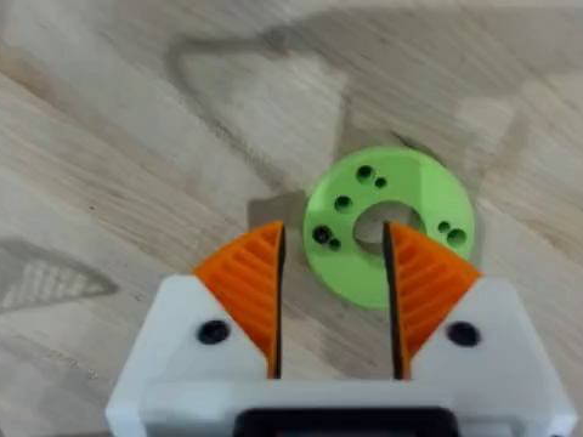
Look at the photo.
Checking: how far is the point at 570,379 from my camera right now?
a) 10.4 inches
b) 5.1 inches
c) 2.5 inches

a

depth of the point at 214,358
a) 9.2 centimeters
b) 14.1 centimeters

b

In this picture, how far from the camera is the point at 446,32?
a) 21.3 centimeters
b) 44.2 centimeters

a

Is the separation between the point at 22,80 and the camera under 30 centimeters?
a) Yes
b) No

a

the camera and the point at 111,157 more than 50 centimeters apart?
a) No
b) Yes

a

